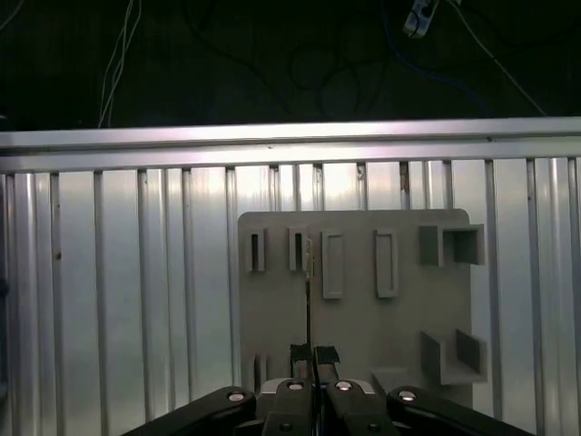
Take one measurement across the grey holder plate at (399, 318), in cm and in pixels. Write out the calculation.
Real size ~ 20.5 cm
Opposite edges: (241, 310), (469, 307)
Apparent size = sqrt((469 - 241)**2 + (310 - 307)**2) = 228 px
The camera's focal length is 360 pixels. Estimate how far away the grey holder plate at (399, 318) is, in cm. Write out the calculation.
Depth = focal length * real size / apparent size = 360 * 20.5 / 228 = 32.4 cm
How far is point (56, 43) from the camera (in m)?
1.171
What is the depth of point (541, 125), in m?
0.331
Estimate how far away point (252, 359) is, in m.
0.310
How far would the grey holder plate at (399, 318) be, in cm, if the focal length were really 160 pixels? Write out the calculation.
Depth = focal length * real size / apparent size = 160 * 20.5 / 228 = 14.4 cm
